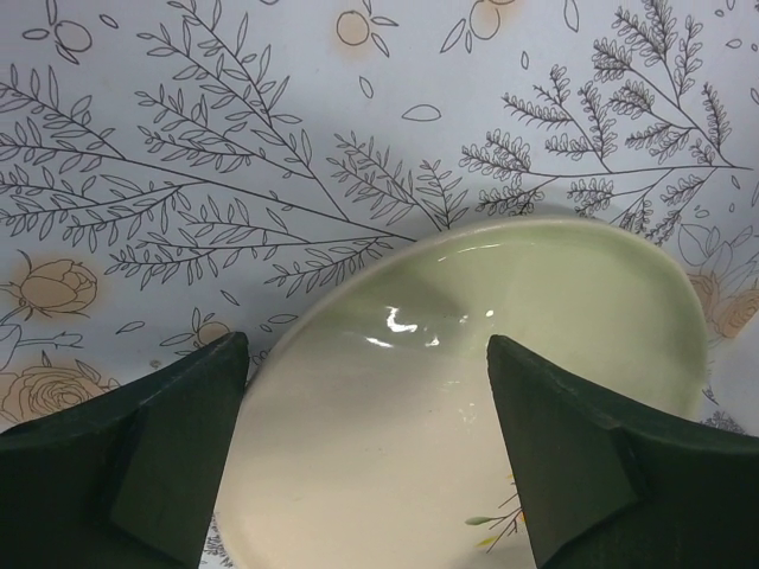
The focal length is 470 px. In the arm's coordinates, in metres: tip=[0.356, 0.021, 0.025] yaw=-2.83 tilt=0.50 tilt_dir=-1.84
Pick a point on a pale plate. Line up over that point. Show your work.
Pale plate: pixel (368, 451)
Spot straight below the gripper: (360, 333)
Gap right in the image ≈ 0.003 m
Gap up in the image ≈ -0.055 m
Image right, in the arm's axes = (cos(yaw), sin(yaw)) = (cos(-2.83), sin(-2.83)) = (-0.952, -0.307)
Image up, in the arm's axes = (-sin(yaw), cos(yaw)) = (0.307, -0.952)
Move = gap right · image right + gap up · image up = 0.003 · (-0.952, -0.307) + (-0.055) · (0.307, -0.952) = (-0.020, 0.051) m
New position = tip + move = (0.356, 0.021) + (-0.020, 0.051) = (0.336, 0.072) m
Length of the move = √((-0.020)² + 0.051²) = 0.055 m
Lined up before moving (within 0.02 m)? 0.055 ≥ 0.02, so no
